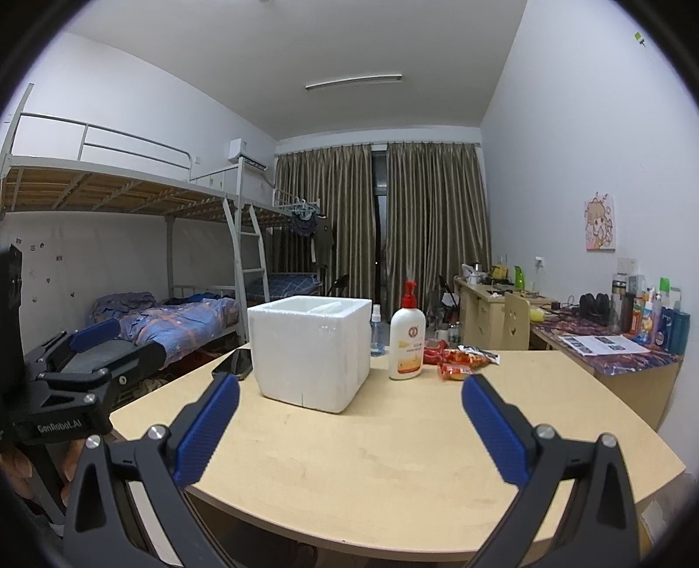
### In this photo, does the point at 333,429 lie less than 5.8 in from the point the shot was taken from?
no

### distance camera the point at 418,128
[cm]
347.0 cm

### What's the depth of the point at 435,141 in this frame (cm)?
343.5 cm

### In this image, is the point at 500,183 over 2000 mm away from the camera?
yes

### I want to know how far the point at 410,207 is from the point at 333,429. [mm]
3676 mm

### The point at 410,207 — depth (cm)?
360.9 cm

